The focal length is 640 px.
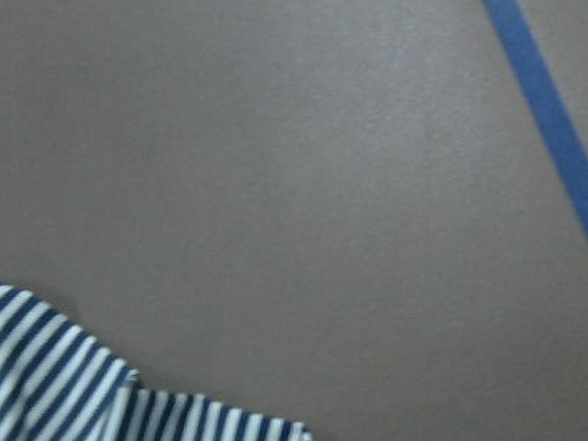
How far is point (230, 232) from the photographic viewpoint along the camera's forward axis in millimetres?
203

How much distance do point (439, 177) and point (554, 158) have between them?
35mm

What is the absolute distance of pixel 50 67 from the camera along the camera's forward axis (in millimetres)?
228

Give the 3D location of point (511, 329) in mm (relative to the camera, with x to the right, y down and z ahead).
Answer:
(63, 32, 183)

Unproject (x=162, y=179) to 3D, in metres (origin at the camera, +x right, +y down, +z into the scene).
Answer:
(-0.043, -0.014, 0.211)

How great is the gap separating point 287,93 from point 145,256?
2.76 inches

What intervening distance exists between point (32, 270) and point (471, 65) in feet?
0.514

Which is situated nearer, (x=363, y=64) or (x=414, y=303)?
(x=414, y=303)

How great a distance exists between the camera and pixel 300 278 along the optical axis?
19.6 cm

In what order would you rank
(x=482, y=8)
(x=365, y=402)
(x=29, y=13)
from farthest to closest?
(x=29, y=13) > (x=482, y=8) > (x=365, y=402)

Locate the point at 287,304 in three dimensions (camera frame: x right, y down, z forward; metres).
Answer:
(-0.002, 0.026, 0.195)

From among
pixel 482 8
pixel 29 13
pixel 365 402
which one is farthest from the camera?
pixel 29 13

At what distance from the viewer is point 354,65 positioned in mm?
211

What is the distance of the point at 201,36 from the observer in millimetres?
222

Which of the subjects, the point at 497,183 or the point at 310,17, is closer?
the point at 497,183

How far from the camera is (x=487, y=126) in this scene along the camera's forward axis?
19.9cm

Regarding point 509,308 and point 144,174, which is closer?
point 509,308

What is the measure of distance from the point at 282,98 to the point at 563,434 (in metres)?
0.132

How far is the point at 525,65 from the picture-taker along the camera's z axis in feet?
0.661

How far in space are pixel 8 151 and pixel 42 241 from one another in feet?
0.116

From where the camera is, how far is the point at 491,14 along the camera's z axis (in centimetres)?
20.7

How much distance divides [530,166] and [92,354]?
5.75 inches

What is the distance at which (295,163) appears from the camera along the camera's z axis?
206 millimetres
